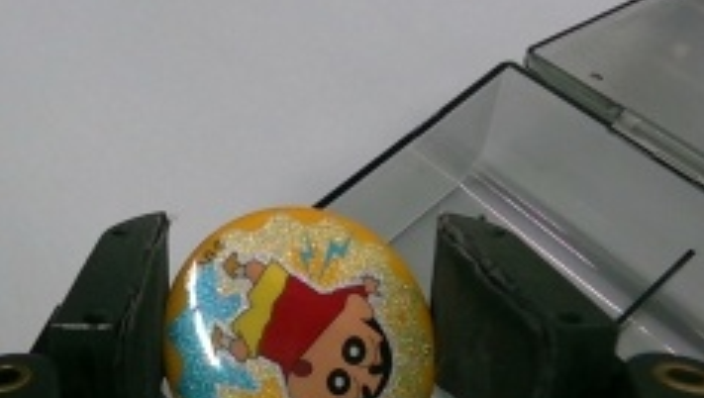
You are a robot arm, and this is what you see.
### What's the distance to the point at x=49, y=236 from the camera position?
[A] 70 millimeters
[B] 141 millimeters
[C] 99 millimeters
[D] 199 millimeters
D

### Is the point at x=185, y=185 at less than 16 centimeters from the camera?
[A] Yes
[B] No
B

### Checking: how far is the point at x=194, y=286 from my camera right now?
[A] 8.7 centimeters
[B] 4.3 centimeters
A

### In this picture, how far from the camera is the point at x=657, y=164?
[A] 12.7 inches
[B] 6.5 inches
B

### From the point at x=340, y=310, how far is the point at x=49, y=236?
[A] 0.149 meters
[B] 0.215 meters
A

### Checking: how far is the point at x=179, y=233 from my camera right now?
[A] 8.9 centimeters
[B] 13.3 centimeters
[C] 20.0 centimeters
C

